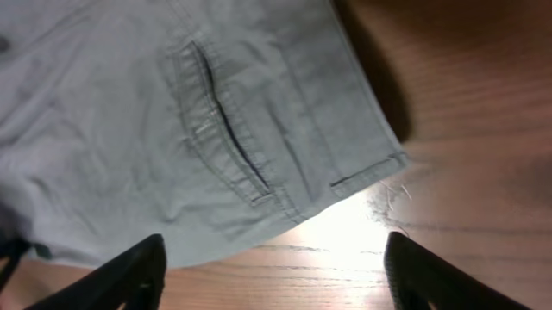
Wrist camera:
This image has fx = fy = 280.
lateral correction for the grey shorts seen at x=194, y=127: left
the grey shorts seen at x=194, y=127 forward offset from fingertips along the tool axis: 0.133m
